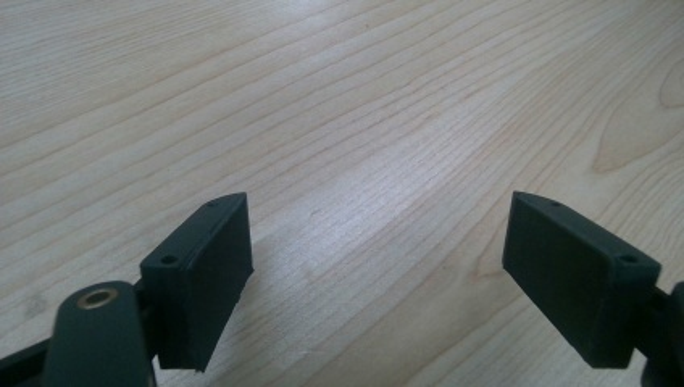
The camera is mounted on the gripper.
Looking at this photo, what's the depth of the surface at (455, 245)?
125 millimetres.
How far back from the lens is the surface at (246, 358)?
105 millimetres.
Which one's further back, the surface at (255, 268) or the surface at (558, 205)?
The surface at (255, 268).
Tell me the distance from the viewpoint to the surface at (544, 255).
82 millimetres.
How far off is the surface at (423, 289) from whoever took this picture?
118 millimetres.
